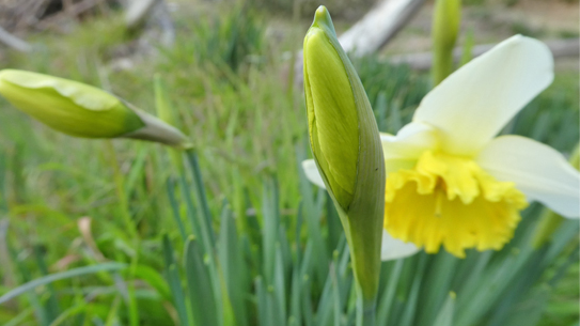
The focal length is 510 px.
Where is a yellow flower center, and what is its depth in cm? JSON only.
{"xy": [451, 205], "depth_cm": 16.4}
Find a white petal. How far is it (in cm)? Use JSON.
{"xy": [487, 93], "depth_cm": 14.2}
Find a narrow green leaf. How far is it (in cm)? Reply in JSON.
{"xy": [49, 280], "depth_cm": 18.7}
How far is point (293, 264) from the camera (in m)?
0.200
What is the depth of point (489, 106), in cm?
14.5
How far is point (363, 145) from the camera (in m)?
0.090
